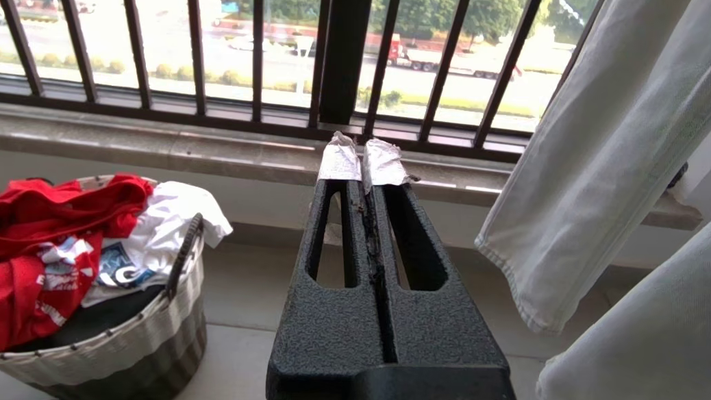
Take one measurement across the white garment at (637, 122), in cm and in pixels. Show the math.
Actual size: about 15.8 cm
Opposite edges: (564, 84), (691, 151)
Apparent size = sqrt((691 - 564)^2 + (151 - 84)^2) = 144 px
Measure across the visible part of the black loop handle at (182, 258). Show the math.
Actual size: about 12.6 cm
Opposite edges: (167, 296), (201, 215)
Apparent size = sqrt((201 - 167)^2 + (296 - 215)^2) = 88 px
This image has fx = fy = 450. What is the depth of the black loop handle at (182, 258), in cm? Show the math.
Depth = focal length * actual size / apparent size = 450 * 12.6 / 88 = 64.4 cm
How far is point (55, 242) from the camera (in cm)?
68.1
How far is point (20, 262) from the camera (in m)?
0.632
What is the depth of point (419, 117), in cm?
105.8
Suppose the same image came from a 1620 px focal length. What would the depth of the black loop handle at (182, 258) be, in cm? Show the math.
Depth = focal length * actual size / apparent size = 1620 * 12.6 / 88 = 232.0 cm
